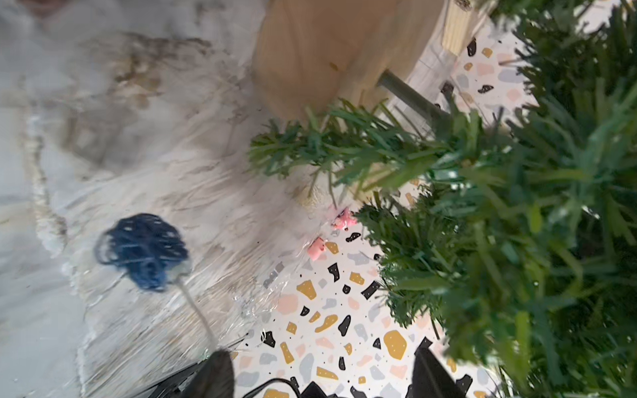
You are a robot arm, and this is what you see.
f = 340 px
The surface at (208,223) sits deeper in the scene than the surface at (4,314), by 4.1 inches.
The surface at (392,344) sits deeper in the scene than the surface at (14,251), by 29.1 inches.
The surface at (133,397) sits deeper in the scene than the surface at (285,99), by 10.5 inches.
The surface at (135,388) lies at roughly 16.2 inches from the camera.
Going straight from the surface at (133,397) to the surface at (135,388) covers 1.4 inches.
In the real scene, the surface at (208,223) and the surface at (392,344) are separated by 29.5 inches, point to point.
